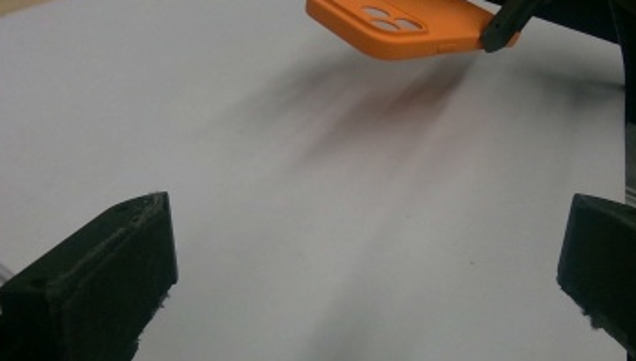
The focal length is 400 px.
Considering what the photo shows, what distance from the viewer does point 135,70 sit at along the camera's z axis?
1.013 ft

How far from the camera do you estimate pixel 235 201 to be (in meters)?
0.235

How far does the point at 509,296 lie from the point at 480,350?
0.131 feet

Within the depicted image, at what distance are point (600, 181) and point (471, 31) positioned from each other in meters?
0.157

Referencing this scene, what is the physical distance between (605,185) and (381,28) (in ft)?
0.710

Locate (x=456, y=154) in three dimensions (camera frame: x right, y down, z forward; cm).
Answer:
(10.3, -2.0, 29.0)

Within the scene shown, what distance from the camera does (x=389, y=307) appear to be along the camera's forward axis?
0.658ft

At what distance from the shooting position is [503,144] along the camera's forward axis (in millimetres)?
304

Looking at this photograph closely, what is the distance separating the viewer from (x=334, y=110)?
30.6 centimetres

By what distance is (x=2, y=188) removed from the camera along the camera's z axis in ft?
0.725

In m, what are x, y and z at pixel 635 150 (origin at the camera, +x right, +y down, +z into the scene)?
(1.107, -0.105, 1.331)

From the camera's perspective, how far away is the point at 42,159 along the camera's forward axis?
9.37 inches

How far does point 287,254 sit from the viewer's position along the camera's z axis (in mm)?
215

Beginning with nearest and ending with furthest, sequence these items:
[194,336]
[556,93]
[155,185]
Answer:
[194,336], [155,185], [556,93]

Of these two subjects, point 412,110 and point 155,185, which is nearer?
point 155,185

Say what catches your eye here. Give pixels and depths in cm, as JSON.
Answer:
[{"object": "case", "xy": [396, 22], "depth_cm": 22.0}]

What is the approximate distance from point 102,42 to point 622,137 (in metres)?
0.448

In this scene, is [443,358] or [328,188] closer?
[443,358]
